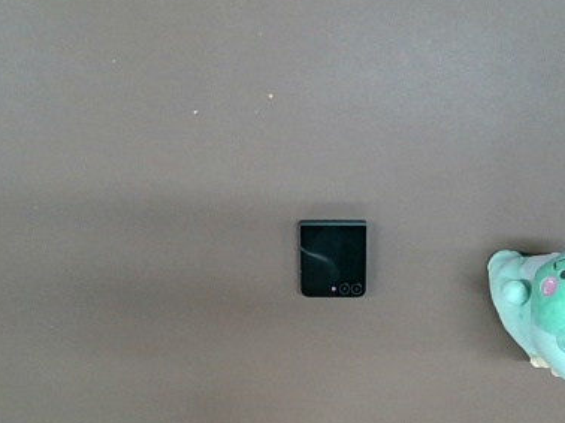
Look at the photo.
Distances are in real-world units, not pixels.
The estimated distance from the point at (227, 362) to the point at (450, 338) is 25.4 centimeters.
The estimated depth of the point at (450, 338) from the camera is 63.1 centimeters.
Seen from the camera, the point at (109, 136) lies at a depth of 63.8 centimeters.
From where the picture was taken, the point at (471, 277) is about 61.8 centimeters away.
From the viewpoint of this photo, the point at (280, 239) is 63.5 centimeters away.
